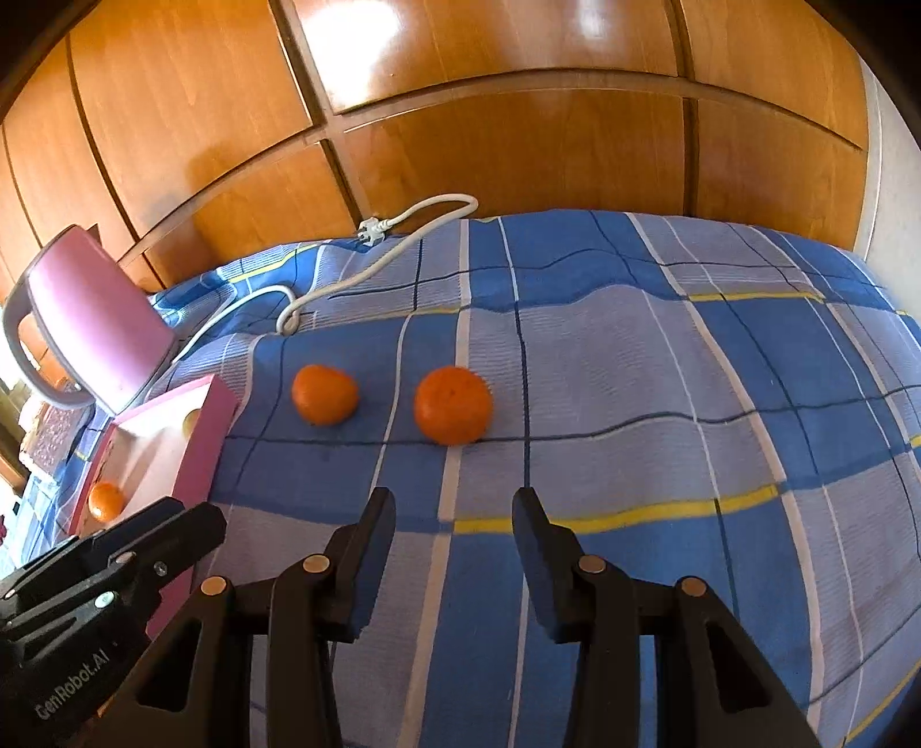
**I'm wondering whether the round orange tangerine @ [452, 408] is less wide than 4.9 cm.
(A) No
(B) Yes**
B

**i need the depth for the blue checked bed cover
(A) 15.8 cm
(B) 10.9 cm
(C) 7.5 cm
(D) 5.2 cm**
A

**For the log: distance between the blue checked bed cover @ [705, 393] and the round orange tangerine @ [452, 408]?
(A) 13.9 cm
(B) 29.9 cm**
A

